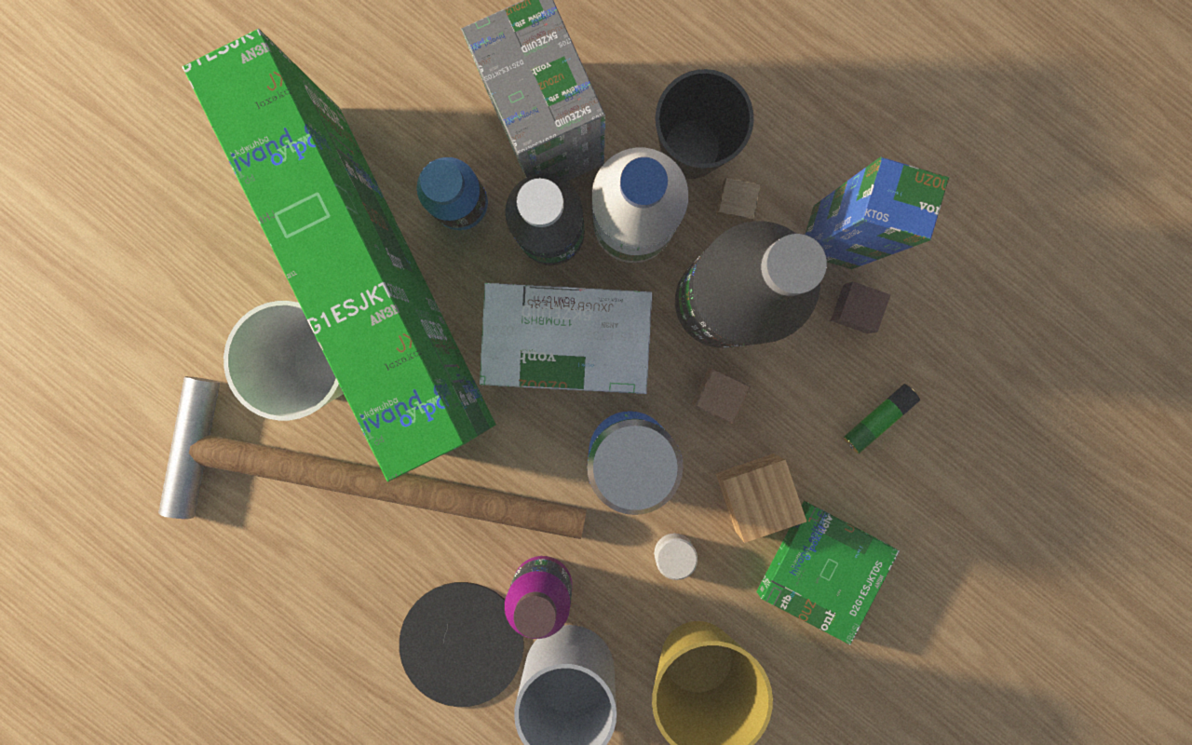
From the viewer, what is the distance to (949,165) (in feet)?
2.603

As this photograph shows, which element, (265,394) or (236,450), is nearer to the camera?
(265,394)

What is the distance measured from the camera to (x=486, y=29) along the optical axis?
63.5 centimetres

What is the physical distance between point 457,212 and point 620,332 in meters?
0.150

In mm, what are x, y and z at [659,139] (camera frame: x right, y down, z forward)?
(45, -165, 696)

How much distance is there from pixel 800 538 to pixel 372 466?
347 mm

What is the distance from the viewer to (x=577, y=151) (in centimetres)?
70.3

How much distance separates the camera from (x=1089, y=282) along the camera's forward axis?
794 mm

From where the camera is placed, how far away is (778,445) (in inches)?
31.34

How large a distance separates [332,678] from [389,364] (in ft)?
1.084

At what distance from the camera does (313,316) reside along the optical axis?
23.83 inches

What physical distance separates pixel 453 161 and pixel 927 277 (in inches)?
15.25

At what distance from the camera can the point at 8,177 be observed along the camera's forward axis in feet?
2.610

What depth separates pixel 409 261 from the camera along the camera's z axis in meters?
0.758

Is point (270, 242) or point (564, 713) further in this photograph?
point (564, 713)

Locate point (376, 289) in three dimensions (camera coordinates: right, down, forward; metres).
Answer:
(-0.135, -0.051, 0.605)

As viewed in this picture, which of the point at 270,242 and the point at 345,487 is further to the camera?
the point at 345,487
